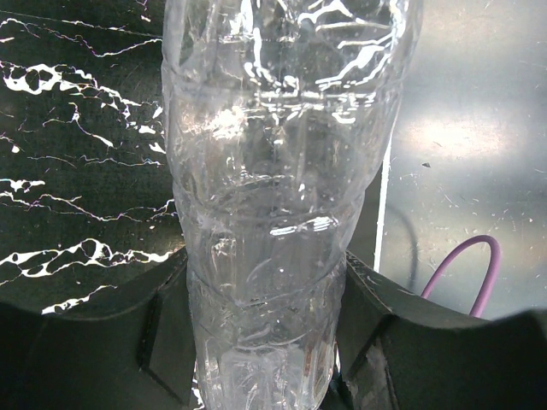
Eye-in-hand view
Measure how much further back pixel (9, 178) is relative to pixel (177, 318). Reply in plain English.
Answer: Around 0.197 m deeper.
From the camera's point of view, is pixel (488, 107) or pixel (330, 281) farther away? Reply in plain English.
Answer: That's pixel (488, 107).
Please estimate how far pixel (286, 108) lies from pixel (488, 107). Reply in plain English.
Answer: Looks like 0.424 m.
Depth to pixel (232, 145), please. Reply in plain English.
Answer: 0.080 m or so.
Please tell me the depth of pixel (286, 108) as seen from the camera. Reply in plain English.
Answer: 0.078 m, roughly.
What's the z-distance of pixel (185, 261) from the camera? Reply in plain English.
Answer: That's 0.108 m.
